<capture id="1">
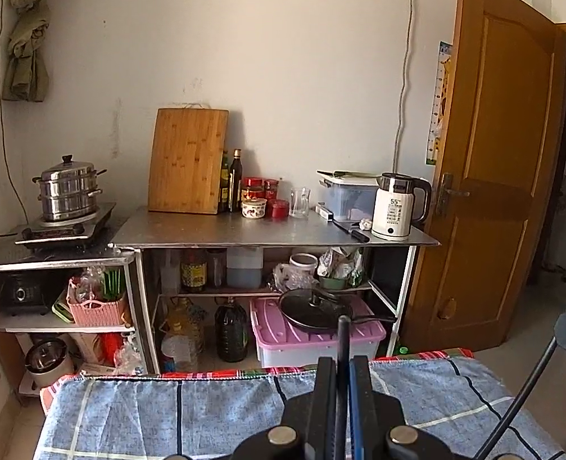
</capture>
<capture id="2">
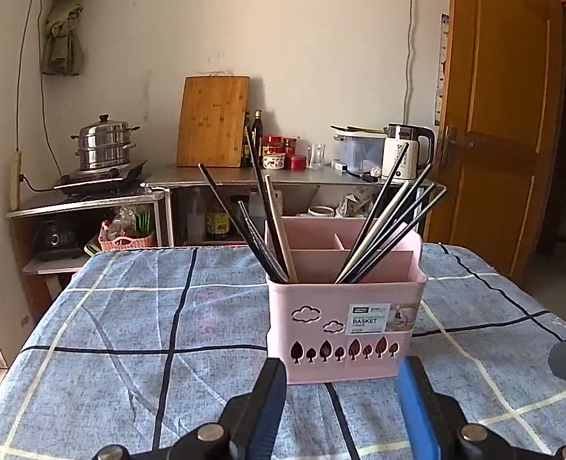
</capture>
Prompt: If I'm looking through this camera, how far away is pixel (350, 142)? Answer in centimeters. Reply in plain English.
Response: Estimated at 149 cm.

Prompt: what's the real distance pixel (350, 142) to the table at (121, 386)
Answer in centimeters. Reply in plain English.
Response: I'd say 139 cm.

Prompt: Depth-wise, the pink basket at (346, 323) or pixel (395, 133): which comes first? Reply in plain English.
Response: The pink basket at (346, 323), by the look of it.

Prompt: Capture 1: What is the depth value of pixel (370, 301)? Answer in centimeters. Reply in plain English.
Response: Approximately 159 cm.

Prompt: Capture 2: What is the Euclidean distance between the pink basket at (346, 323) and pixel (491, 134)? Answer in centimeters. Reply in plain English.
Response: approx 154 cm

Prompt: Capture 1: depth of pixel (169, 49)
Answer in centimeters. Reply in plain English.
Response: Its depth is about 129 cm.

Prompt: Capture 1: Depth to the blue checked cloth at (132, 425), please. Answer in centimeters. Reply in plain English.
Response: 40 cm or so.

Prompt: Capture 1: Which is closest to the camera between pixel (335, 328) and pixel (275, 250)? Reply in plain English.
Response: Pixel (335, 328) is nearer.

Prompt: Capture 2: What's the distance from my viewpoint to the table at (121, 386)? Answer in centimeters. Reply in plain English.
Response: It's about 30 cm away.

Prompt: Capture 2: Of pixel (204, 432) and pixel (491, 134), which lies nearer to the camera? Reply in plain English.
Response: Pixel (204, 432).

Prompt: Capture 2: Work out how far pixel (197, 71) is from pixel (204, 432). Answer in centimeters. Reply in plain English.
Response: approx 170 cm

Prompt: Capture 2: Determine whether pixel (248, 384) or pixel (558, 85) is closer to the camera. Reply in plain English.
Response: Pretty sure it's pixel (248, 384).

